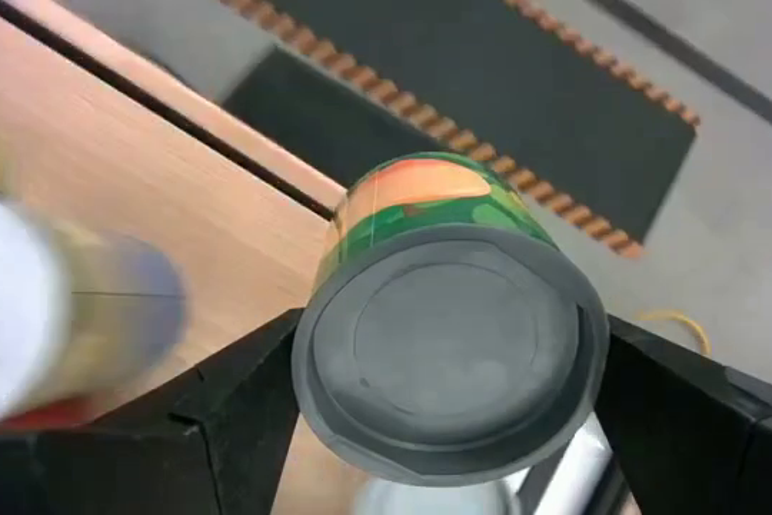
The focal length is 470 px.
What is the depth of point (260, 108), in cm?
77.5
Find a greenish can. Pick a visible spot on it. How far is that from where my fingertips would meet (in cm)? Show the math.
Where the fingertips would meet: pixel (458, 339), depth ≈ 10.9 cm
Greenish can: pixel (451, 336), depth ≈ 9.7 cm
Forward = object depth - fingertip depth = 9.7 - 10.9 = -1.2 cm
Right of the fingertips ≈ -0.3 cm
Down from the fingertips ≈ -0.2 cm
Straight-line distance = sqrt(forward^2 + right^2 + down^2) = sqrt((-1.2)^2 + (-0.3)^2 + (-0.2)^2) = 1.3 cm
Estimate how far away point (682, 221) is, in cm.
134.7
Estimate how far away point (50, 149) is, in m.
0.227
